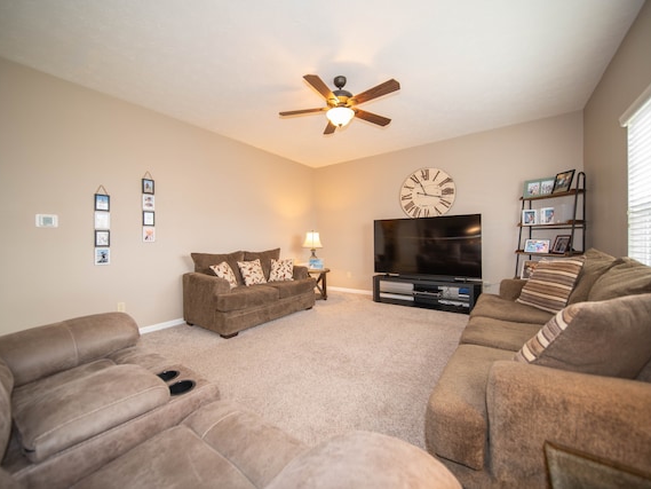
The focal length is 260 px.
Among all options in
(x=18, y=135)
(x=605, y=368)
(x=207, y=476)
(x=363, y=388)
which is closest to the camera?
(x=207, y=476)

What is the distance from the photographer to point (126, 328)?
143 centimetres

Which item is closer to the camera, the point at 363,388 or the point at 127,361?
the point at 127,361

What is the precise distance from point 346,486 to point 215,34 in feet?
8.79

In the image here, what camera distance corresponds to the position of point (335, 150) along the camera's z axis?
463 centimetres

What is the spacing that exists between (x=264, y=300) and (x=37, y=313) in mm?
2094

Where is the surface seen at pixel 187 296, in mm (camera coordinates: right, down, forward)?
(-1735, 645, 3239)

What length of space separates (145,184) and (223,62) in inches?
67.3

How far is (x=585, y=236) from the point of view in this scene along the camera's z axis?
3232 mm

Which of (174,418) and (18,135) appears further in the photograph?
(18,135)

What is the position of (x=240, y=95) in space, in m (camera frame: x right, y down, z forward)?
(-0.92, -1.61, 2.81)

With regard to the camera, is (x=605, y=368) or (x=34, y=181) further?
(x=34, y=181)

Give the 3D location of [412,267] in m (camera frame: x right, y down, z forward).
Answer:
(1.40, 0.37, 4.25)

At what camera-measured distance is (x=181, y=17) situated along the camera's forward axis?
1825mm

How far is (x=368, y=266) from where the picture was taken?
5045 millimetres

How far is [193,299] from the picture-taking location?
3.13 meters

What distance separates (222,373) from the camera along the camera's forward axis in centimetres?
206

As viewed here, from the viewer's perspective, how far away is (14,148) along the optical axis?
2244 millimetres

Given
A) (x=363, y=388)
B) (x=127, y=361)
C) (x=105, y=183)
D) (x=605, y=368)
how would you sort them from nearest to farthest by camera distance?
(x=605, y=368) → (x=127, y=361) → (x=363, y=388) → (x=105, y=183)

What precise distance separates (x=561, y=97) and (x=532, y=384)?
361cm

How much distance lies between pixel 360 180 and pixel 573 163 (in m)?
2.98

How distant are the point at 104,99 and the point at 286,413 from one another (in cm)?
354

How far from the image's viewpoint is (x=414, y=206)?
4500mm
